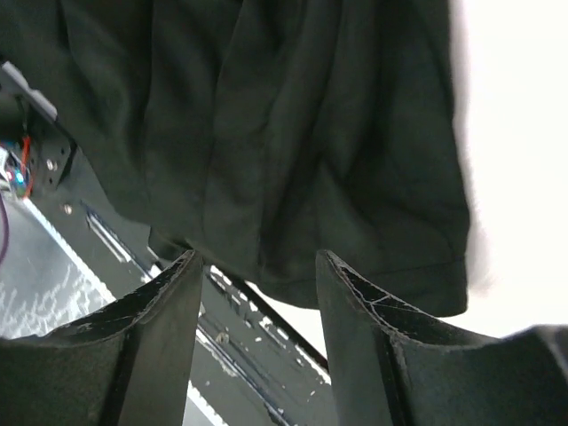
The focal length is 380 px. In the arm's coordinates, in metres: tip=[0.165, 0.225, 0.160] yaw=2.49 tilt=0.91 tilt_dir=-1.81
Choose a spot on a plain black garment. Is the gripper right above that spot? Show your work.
Plain black garment: at (256, 111)
Going straight down, the gripper lands at: (330, 231)
Gap right in the image ≈ -0.042 m
Gap up in the image ≈ 0.071 m
Image right, in the arm's axes = (cos(yaw), sin(yaw)) = (cos(2.49), sin(2.49)) = (-0.795, 0.606)
Image up, in the arm's axes = (-sin(yaw), cos(yaw)) = (-0.606, -0.795)
Move = gap right * image right + gap up * image up = -0.042 * (-0.795, 0.606) + 0.071 * (-0.606, -0.795) = (-0.010, -0.082) m
Goal = tip + move = (0.165, 0.225) + (-0.010, -0.082) = (0.155, 0.143) m
Length of the move = sqrt((-0.010)^2 + (-0.082)^2) = 0.083 m
Lined up (within 0.02 m)? 0.083 >= 0.02, so no
